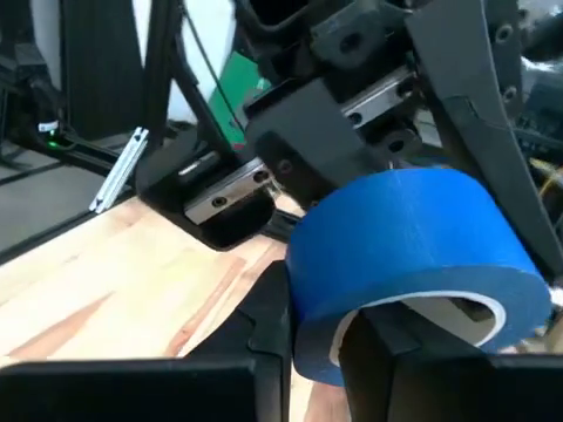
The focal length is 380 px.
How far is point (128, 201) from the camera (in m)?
0.622
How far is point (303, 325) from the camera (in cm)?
8.0
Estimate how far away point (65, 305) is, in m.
0.390
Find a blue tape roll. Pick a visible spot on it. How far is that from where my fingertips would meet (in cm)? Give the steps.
Where the fingertips would meet: pixel (316, 276), depth ≈ 10.9 cm
Blue tape roll: pixel (406, 238), depth ≈ 7.3 cm
Forward = object depth - fingertip depth = 7.3 - 10.9 = -3.6 cm
Right of the fingertips ≈ 1.4 cm
Down from the fingertips ≈ -1.3 cm
Distance = sqrt(forward^2 + right^2 + down^2) = sqrt((-3.6)^2 + 1.4^2 + (-1.3)^2) = 4.1 cm
